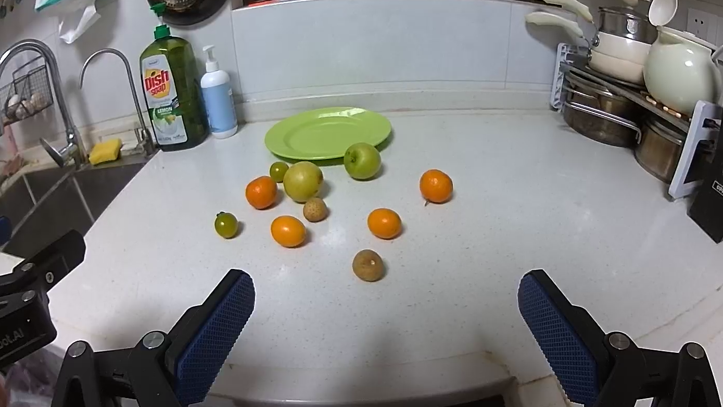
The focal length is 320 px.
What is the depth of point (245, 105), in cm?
62.7
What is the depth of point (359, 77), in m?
0.640
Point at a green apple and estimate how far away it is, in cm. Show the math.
Position in the image: (363, 161)
Edge pixels: (343, 161), (381, 161)
Size in pixels = 381 − 343 = 38 px
Physical size ≈ 5.0 cm
Depth = focal length × physical size ÷ size in pixels = 320 × 5.0 ÷ 38 = 42.1 cm
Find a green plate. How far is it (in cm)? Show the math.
Position in the image: (322, 133)
Edge pixels: (265, 142), (390, 125)
Size in pixels = √((390 − 265)² + (142 − 125)²) = 126 px
Physical size ≈ 21.7 cm
Depth = focal length × physical size ÷ size in pixels = 320 × 21.7 ÷ 126 = 55.1 cm
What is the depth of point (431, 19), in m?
0.588
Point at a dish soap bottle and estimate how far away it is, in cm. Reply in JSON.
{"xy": [166, 62], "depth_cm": 45.1}
